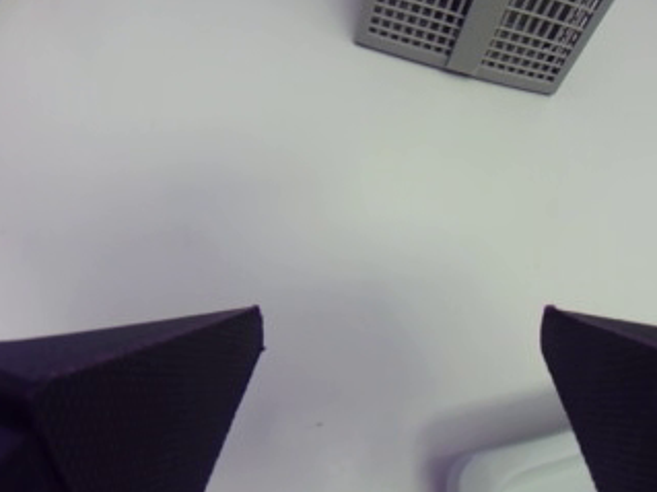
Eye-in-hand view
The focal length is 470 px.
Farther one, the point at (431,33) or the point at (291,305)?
The point at (431,33), by depth.
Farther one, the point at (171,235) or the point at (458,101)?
The point at (458,101), by depth.
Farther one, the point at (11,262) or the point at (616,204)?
The point at (616,204), by depth.
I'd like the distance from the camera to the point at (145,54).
10.5 inches, roughly.
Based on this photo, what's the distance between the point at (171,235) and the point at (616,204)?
~9.9 inches
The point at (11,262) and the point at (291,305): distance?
That's roughly 5.7 inches.
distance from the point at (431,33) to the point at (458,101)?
That's roughly 1.8 inches.
